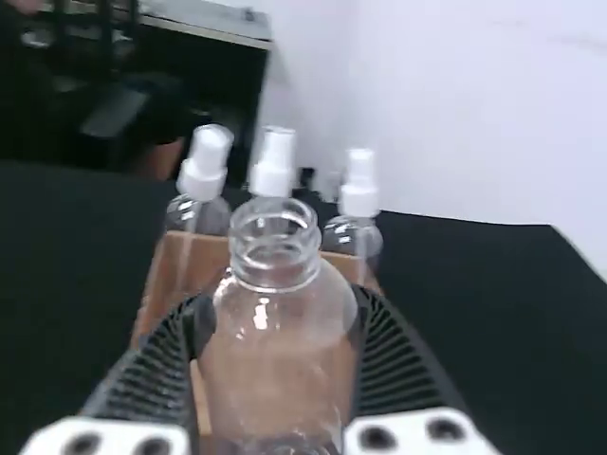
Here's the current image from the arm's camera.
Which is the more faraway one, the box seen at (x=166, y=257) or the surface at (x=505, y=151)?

the surface at (x=505, y=151)

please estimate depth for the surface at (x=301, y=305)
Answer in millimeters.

103 mm, roughly.

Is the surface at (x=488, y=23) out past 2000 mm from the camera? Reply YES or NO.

NO

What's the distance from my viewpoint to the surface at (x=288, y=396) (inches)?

4.2 in or so.

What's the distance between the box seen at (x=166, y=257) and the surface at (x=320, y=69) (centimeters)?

Around 174.2 cm.

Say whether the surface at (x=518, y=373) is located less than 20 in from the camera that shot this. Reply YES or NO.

YES

